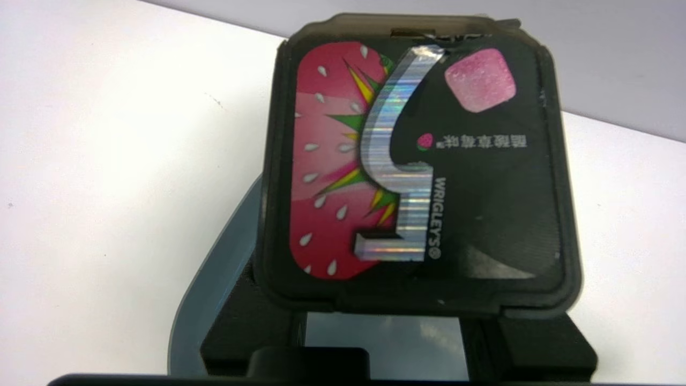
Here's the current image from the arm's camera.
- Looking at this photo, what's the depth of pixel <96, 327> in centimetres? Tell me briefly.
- About 15.8 cm from the camera.
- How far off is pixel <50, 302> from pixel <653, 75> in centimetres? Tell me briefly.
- Close to 30.9 cm.
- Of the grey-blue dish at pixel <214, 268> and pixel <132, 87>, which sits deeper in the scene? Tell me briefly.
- Pixel <132, 87>, by depth.
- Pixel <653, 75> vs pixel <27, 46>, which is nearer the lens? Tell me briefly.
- Pixel <653, 75>, it seems.
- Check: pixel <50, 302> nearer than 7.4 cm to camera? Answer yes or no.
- No
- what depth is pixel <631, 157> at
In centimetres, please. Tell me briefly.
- 19.2 cm or so.
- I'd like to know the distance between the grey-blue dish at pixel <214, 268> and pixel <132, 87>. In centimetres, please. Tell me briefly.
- Just about 13.3 cm.
